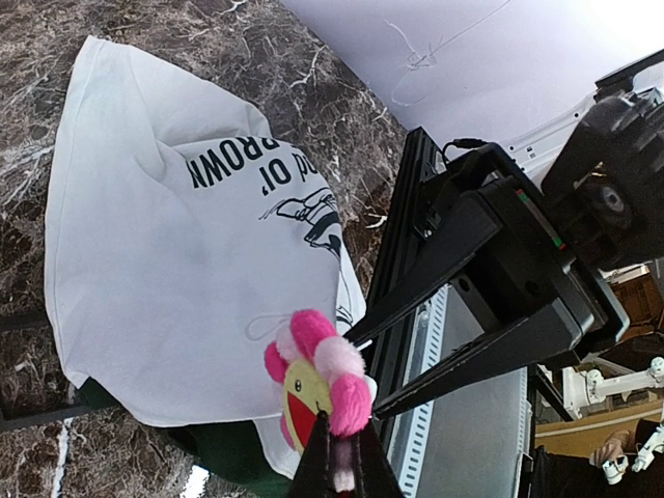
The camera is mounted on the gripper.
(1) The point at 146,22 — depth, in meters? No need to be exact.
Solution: Approximately 0.32 m.
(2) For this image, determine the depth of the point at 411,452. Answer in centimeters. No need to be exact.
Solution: Approximately 37 cm.
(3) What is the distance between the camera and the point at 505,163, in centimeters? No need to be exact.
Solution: Approximately 13 cm.
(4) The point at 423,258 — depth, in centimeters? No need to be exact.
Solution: Approximately 13 cm.
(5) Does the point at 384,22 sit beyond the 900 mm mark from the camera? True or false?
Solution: False.
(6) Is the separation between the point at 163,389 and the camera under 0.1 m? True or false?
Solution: False.
